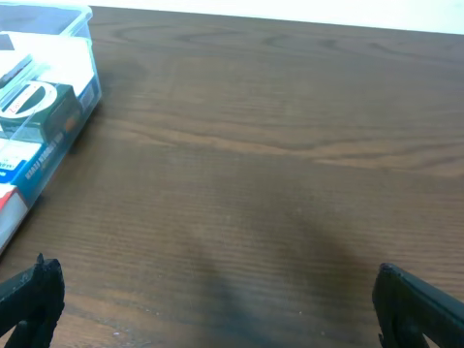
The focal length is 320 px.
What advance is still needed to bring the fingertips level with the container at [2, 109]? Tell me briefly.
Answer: About 19.2 centimeters along the axis.
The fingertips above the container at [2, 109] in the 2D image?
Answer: No.
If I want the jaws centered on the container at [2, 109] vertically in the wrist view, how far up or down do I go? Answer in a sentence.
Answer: I'd say 0.9 centimeters up.
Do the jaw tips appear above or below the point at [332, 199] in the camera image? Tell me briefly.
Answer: In the camera image, the jaw tips are below the point at [332, 199].
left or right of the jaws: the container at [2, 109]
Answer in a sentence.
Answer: That's left.
